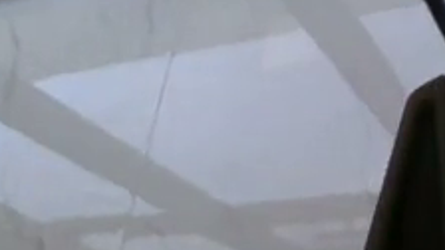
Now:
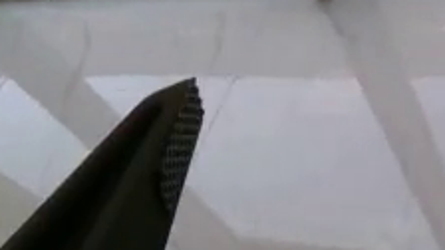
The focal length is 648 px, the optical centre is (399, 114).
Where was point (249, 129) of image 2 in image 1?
[199, 98]
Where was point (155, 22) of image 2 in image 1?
[82, 9]
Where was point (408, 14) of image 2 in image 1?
out of view
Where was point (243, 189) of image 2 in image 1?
[205, 158]
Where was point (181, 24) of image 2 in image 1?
[109, 5]
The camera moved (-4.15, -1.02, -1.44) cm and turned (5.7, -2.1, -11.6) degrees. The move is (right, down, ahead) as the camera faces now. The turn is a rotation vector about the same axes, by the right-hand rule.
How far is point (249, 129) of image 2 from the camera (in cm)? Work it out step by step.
Same point in image 1: (199, 98)
Lens distortion: small
Corrected for the turn = (199, 98) rotated by (-5.7, 2.1, 11.6) degrees = (225, 125)
Parallax in x = 225 − 249 = -24 px
Pixels from centre = 225 − 399 = -174 px
Depth = (focal length × move right − pixels from centre × move ahead) / parallax = (648 × (-4.15) − (-174) × (-1.44)) / (-24) = (-2689.2 − 250.56) / (-24) = -2939.76 / (-24) = 122.5 cm
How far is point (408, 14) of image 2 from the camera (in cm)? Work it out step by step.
Same point in image 1: out of view, so can't triangulate
Depth by eye ≈ 133.3 cm
